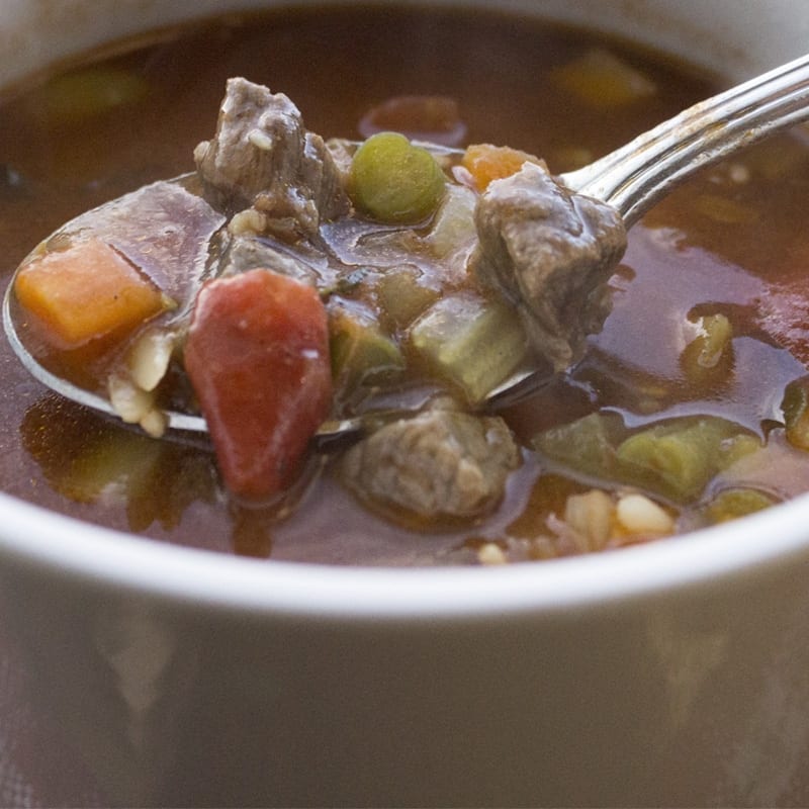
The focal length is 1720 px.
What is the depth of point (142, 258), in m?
0.151
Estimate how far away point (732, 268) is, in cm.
17.1
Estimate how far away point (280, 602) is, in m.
0.105
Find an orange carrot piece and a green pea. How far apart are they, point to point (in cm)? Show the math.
Orange carrot piece: pixel (85, 293), depth ≈ 14.5 cm
Green pea: pixel (395, 180), depth ≈ 16.0 cm
Gap across the image ≈ 2.8 cm
Depth gap = 16.0 − 14.5 = 1.5 cm
Distance = √(gap across the image² + depth gap²) = √(2.8² + 1.5²) = 3.2 cm
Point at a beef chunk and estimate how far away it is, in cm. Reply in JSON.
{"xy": [548, 258], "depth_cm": 14.0}
